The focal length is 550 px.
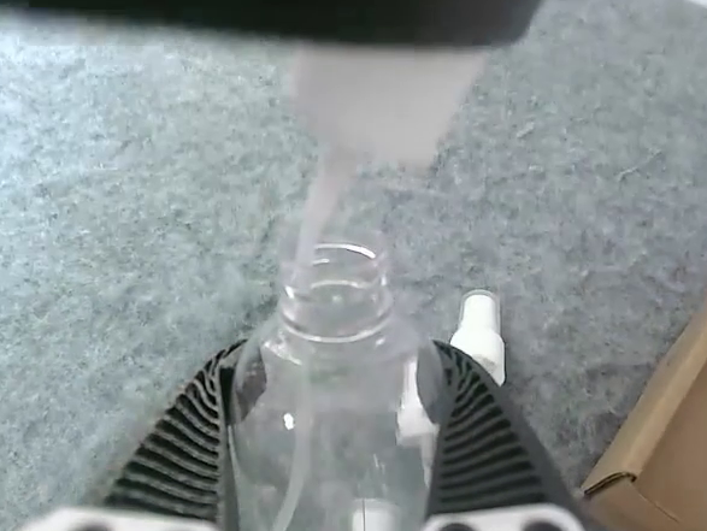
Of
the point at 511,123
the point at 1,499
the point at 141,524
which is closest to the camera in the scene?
the point at 141,524

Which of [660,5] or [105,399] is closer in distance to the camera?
[105,399]

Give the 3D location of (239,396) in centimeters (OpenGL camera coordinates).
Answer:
(-2.2, -2.6, -10.8)

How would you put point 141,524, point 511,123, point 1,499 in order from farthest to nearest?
point 511,123, point 1,499, point 141,524

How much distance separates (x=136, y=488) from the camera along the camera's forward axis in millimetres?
81

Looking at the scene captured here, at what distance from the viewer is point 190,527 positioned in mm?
75

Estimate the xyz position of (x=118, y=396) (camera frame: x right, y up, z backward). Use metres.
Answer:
(-0.105, -0.059, -0.247)

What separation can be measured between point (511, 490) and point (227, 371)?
0.188 feet

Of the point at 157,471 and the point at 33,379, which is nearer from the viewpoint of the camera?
the point at 157,471

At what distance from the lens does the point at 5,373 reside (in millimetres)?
256

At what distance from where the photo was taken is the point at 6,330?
0.27m

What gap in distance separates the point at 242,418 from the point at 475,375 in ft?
0.15

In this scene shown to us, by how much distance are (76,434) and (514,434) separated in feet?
0.70

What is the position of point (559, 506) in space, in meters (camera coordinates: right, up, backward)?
(0.029, -0.034, -0.079)

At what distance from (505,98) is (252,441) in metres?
0.28

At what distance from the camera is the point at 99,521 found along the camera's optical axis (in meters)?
0.07

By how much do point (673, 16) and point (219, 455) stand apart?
1.336 feet

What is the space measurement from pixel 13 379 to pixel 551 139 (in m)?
0.30

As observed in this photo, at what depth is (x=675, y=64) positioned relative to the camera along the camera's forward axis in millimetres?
334

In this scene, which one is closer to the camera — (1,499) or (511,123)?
(1,499)

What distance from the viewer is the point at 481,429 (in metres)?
0.09

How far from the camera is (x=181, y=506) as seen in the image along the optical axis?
0.264 feet

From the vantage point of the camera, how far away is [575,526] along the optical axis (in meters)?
0.07
